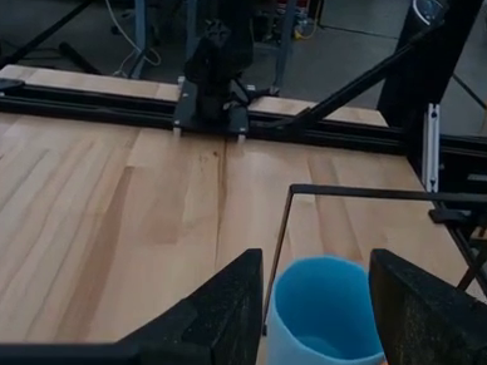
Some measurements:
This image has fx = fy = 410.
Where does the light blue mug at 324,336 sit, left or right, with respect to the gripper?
Right
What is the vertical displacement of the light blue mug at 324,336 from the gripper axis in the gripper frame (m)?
0.179 meters down
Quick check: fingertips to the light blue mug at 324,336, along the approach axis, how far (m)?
Roughly 0.199 meters
